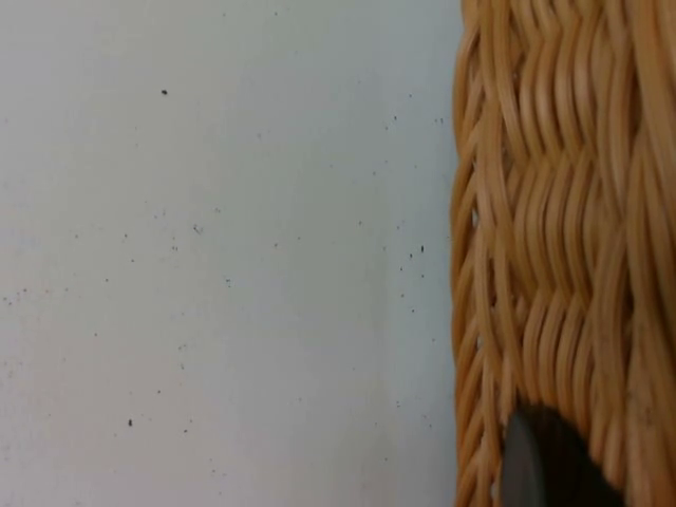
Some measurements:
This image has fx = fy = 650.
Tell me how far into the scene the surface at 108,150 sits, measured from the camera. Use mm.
~201 mm

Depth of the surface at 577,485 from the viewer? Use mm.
~86 mm

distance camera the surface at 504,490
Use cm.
~12.1 cm

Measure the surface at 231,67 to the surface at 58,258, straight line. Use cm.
~8.4 cm

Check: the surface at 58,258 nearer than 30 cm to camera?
Yep

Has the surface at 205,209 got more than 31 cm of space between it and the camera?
Nope

